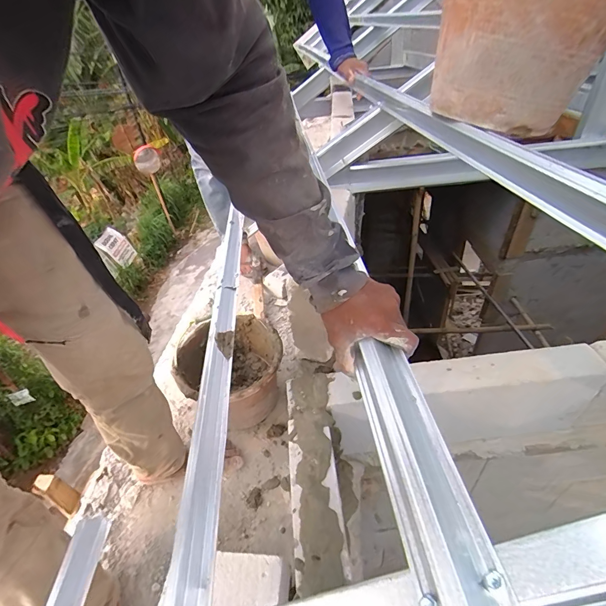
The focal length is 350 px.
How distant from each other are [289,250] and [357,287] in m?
0.08

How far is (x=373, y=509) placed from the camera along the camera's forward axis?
3.396 feet

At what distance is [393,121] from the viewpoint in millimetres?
788

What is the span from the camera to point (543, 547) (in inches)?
8.08

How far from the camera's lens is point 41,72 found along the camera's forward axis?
0.652 ft

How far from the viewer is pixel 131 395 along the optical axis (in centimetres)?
58.7

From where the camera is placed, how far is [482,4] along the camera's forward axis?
0.42 meters

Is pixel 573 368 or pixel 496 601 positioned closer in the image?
pixel 496 601

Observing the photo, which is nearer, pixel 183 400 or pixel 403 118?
pixel 403 118

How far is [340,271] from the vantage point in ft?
1.23

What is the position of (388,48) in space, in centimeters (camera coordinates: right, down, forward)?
(53.2, -157.8, 218.0)

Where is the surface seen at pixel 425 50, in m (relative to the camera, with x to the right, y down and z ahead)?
(0.632, -1.298, 1.806)

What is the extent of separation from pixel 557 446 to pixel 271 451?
0.64 meters

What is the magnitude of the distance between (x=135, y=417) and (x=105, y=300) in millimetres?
259

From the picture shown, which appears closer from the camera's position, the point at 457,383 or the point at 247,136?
the point at 247,136

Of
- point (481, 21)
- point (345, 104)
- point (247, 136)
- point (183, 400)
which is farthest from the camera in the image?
point (345, 104)

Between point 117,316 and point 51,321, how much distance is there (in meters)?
0.08

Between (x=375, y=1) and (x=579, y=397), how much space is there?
84.76 inches

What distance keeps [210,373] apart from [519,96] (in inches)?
22.47

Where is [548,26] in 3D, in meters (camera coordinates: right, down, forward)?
(0.282, -0.318, 0.404)

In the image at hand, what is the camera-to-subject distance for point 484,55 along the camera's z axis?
448 millimetres

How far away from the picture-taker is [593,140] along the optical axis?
103.0cm

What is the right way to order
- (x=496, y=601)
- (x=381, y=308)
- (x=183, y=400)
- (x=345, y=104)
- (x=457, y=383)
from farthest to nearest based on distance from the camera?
(x=345, y=104), (x=183, y=400), (x=457, y=383), (x=381, y=308), (x=496, y=601)
